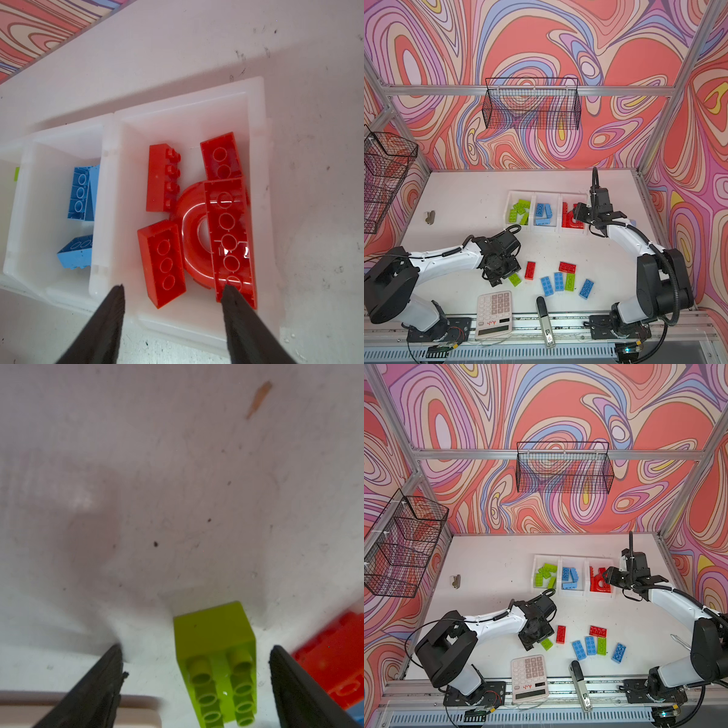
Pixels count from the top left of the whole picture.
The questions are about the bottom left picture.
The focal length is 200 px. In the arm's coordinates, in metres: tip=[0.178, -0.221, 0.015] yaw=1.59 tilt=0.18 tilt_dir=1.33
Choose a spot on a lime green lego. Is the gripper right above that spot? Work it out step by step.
Lime green lego: pixel (214, 647)
Where the gripper would land: (194, 660)
Error right in the picture ≈ 0.007 m
Error up in the picture ≈ 0.019 m
Picture right, in the arm's axes = (cos(yaw), sin(yaw)) = (cos(1.59), sin(1.59)) = (-0.019, 1.000)
Picture up, in the arm's axes = (-sin(yaw), cos(yaw)) = (-1.000, -0.019)
Move = error right × picture right + error up × picture up = 0.007 × (-0.019, 1.000) + 0.019 × (-1.000, -0.019) = (-0.019, 0.007) m
Goal = tip + move = (0.178, -0.221) + (-0.019, 0.007) = (0.159, -0.214) m
Length of the move = √((-0.019)² + 0.007²) = 0.02025 m
Lined up (within 0.02 m)? 0.02025 ≥ 0.02, so no
